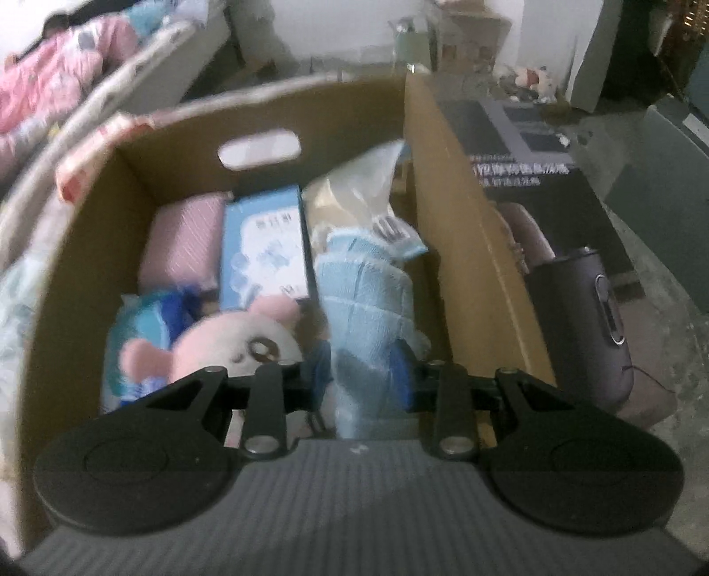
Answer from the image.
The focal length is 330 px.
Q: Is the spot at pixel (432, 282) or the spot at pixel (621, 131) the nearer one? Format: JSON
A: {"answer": "spot at pixel (432, 282)"}
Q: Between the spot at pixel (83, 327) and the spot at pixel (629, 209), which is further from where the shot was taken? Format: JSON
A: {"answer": "spot at pixel (629, 209)"}
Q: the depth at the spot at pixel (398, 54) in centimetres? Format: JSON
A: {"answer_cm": 135.0}
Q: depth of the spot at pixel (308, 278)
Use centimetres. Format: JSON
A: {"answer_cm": 24.6}
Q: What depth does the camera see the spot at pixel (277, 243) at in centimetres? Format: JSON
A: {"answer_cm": 25.7}
